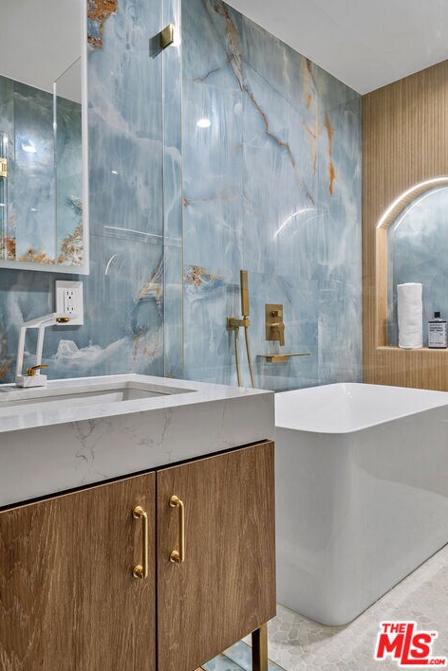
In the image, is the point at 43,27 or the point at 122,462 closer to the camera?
the point at 122,462

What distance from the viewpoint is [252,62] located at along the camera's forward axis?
199cm

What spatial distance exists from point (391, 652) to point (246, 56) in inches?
86.6

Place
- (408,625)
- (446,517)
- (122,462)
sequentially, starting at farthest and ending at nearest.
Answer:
(446,517)
(408,625)
(122,462)

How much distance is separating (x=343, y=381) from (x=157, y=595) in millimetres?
1151

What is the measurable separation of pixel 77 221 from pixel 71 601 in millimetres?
1102

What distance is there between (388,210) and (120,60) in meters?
1.07

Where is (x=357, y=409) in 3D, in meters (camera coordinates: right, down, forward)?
(0.54, 0.30, 1.92)

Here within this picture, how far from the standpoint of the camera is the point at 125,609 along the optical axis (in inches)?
35.9

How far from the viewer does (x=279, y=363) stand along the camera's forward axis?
2.08 m

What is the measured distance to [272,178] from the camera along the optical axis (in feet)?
6.83

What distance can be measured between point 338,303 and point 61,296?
1.01m

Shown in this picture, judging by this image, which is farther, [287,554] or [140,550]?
[287,554]

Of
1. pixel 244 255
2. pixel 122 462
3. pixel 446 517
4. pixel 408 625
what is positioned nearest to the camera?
pixel 122 462

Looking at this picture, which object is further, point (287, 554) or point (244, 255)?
point (244, 255)

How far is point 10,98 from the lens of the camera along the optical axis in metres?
1.37

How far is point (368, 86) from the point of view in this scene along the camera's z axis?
1635mm

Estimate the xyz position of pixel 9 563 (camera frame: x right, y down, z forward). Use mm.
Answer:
(-344, 365, 759)

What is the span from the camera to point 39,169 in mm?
1434

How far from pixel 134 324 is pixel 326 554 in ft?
3.26

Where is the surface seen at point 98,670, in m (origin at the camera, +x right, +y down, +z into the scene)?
(-0.23, 0.62, 0.87)

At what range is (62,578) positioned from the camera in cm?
82

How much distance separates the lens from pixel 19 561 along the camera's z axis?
771mm
